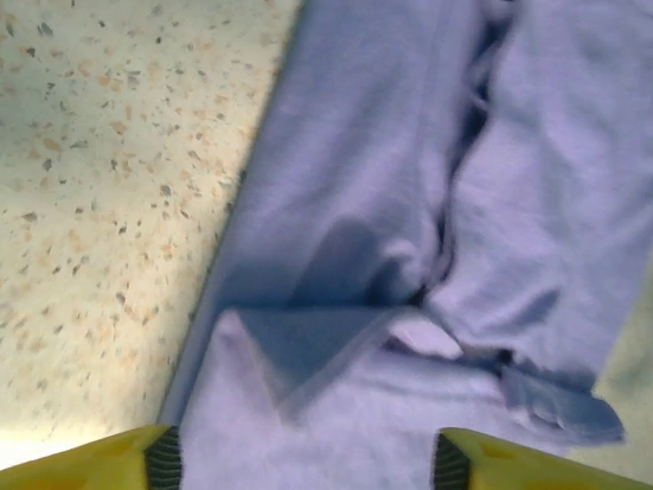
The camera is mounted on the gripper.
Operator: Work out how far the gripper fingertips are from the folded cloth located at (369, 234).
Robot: 11.3 centimeters
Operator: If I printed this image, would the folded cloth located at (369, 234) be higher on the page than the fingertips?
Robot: yes
